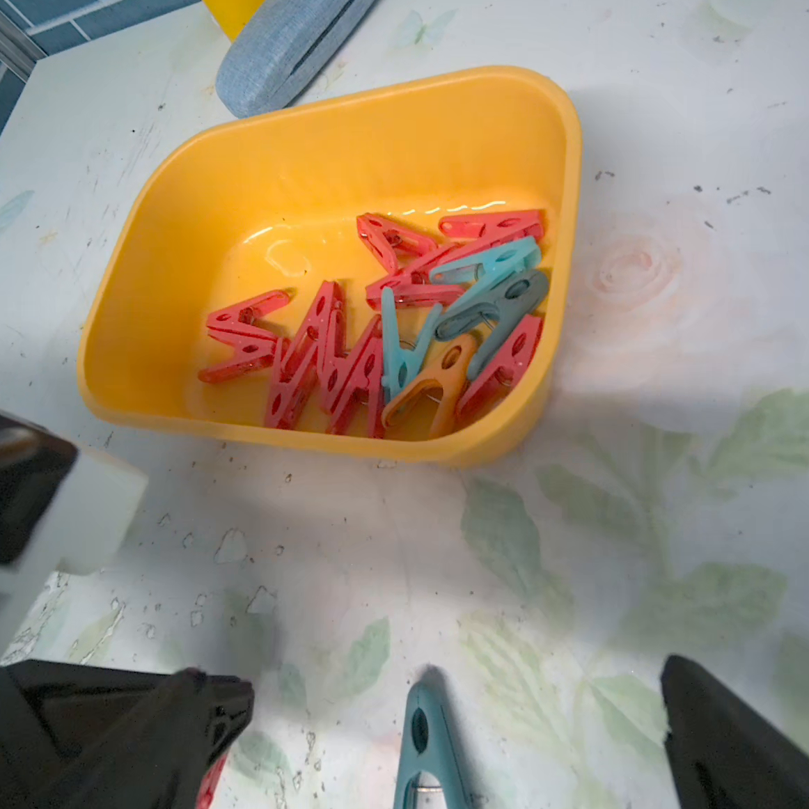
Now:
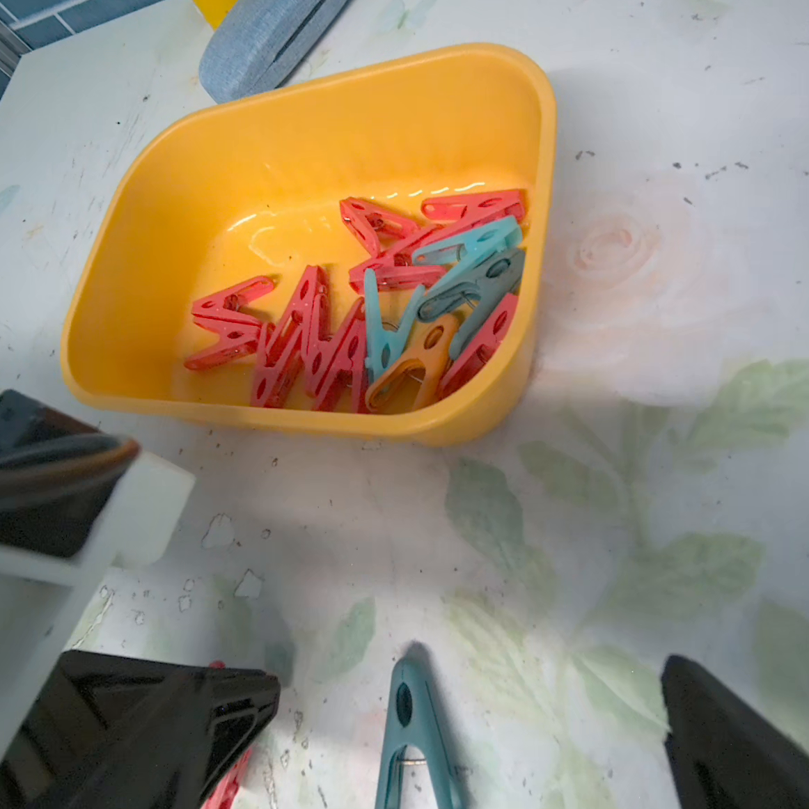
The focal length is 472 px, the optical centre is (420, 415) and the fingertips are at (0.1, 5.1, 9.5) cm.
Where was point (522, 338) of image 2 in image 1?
[547, 366]
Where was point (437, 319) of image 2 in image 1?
[455, 339]
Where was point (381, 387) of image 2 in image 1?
[398, 406]
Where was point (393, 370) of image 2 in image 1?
[410, 390]
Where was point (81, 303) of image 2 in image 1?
[99, 313]
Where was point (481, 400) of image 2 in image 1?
[503, 428]
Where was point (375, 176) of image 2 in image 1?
[392, 192]
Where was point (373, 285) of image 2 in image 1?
[391, 303]
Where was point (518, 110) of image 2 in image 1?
[539, 132]
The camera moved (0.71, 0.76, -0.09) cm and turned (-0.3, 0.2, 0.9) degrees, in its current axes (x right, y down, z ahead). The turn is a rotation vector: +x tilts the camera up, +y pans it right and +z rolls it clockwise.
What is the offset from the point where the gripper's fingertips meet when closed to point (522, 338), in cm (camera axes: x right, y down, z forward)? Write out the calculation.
Match in image 1: (547, 366)
Lens distortion: small, but non-square pixels can throw off triangulation
Depth by eye ≈ 15.7 cm
Right of the camera ≈ 3.4 cm
Down from the camera ≈ -2.4 cm
Offset = (right, down, depth) − fingertips = (3.4, -2.4, 15.7) − (0.1, 5.1, 9.5) = (3.3, -7.5, 6.2) cm
If I closed now, would that point be between the fingertips? no
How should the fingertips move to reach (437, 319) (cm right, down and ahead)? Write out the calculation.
Match in image 1: (455, 339)
Lens distortion: small, but non-square pixels can throw off triangulation
Depth by eye ≈ 23.5 cm
Right of the camera ≈ 0.8 cm
Down from the camera ≈ -4.4 cm
Offset = (right, down, depth) − fingertips = (0.8, -4.4, 23.5) − (0.1, 5.1, 9.5) = (0.7, -9.5, 14.0) cm
If I closed now, would that point be between the fingertips? no
